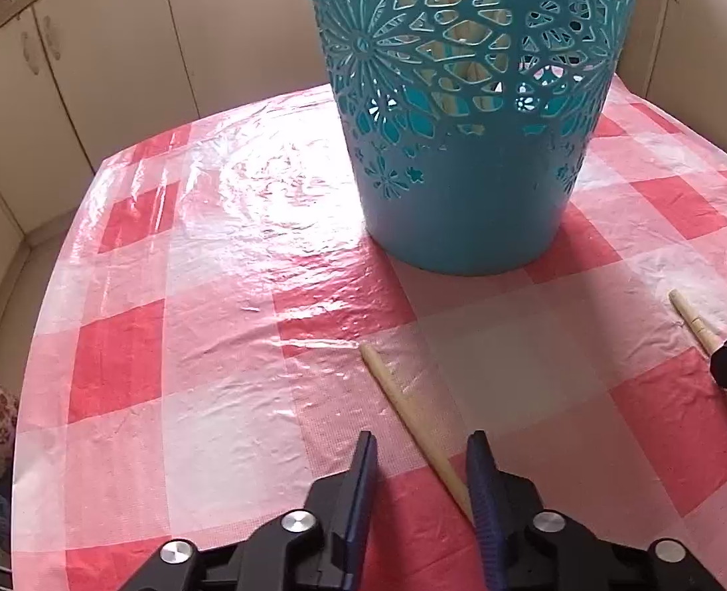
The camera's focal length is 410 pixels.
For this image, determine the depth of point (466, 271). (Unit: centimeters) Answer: About 17.0 cm from the camera.
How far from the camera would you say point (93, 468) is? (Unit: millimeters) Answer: About 127 mm.
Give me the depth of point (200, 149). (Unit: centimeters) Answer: Roughly 28.4 cm from the viewpoint.
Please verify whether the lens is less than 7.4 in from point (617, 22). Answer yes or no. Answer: yes
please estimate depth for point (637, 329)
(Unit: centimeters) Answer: 14.3 cm or so.
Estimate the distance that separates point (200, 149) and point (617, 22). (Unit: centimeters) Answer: That's roughly 28.1 cm.
